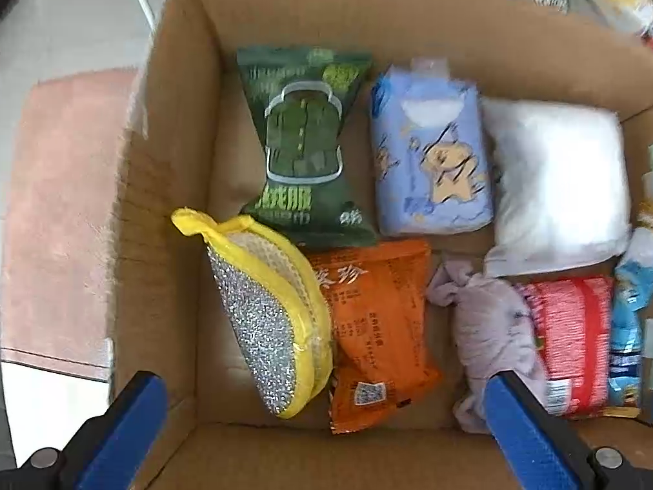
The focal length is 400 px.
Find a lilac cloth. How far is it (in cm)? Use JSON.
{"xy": [492, 329], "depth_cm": 21.4}
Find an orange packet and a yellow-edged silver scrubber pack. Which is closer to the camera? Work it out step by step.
Orange packet: at (376, 329), depth ≈ 21.4 cm
Yellow-edged silver scrubber pack: at (266, 317), depth ≈ 18.9 cm
Comparison: 18.9 < 21.4
Closer: yellow-edged silver scrubber pack
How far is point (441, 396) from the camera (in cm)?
24.6
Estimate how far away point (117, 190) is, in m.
0.14
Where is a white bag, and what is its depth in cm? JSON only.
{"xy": [556, 181], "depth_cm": 20.1}
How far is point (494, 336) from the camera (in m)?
0.21
